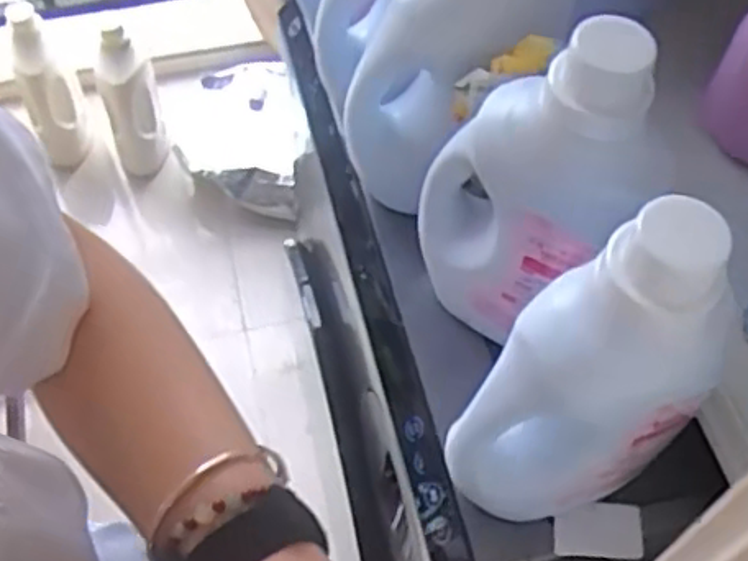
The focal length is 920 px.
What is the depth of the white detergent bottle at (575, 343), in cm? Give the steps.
Edge pixels: (465, 499), (731, 233)
Physical span: about 22.0 cm
Span in pixels = sqrt((731 - 465)^2 + (499 - 233)^2) = 376 px
Distance = focal length * physical span / span in pixels = 920 * 22.0 / 376 = 53.8 cm
